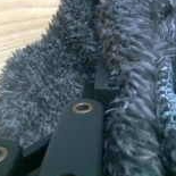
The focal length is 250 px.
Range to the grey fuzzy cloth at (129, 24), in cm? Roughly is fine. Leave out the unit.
9
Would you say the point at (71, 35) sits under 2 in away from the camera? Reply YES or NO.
NO
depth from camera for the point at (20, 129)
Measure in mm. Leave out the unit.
114
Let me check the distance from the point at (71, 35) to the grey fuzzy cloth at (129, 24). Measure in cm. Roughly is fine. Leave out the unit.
4
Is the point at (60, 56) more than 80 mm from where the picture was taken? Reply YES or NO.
YES
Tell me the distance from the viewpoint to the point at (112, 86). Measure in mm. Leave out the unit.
86
